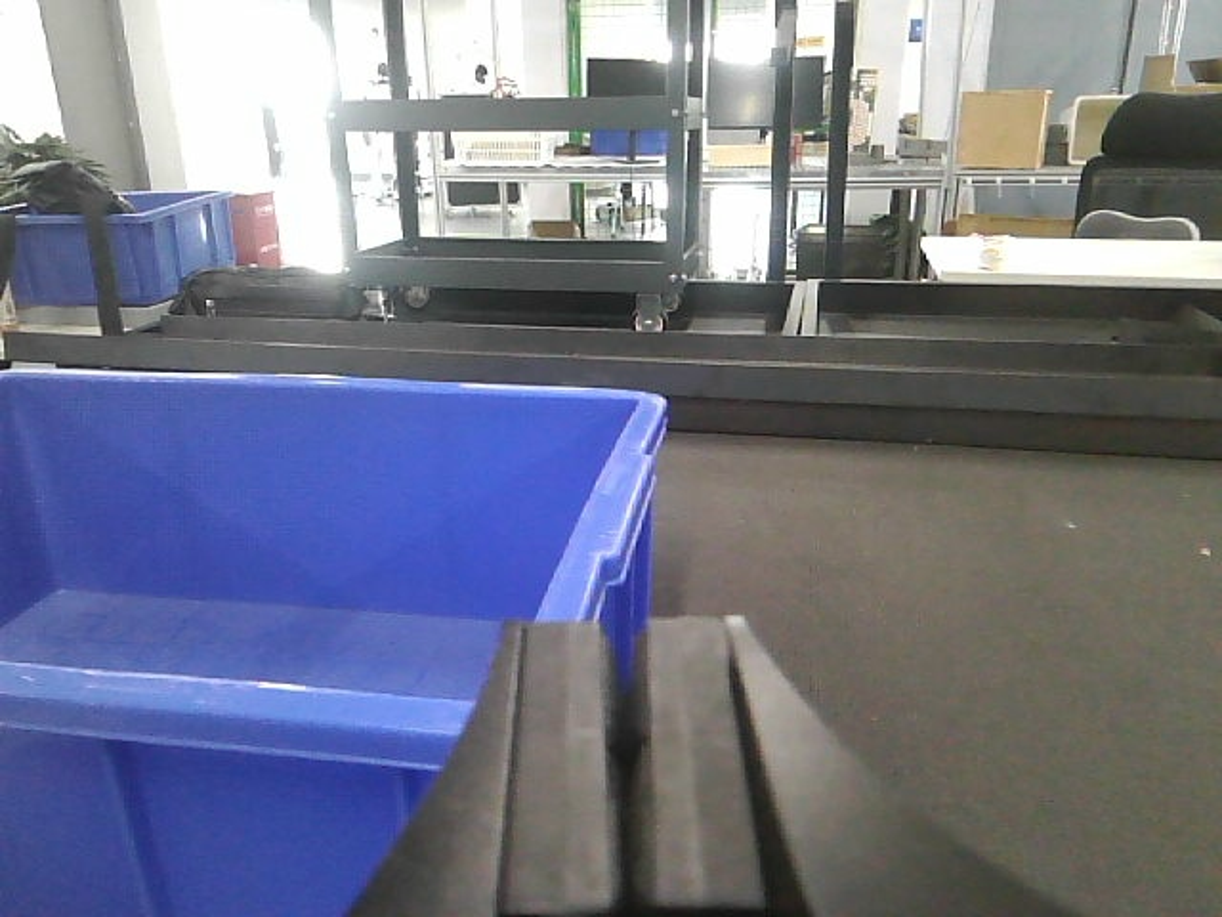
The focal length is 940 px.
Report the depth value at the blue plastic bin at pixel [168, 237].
1.82 m.
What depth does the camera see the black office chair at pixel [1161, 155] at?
3.00 m.
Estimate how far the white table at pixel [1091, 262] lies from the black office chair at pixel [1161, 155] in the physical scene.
0.97 m.
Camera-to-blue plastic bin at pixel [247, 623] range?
0.67 m.
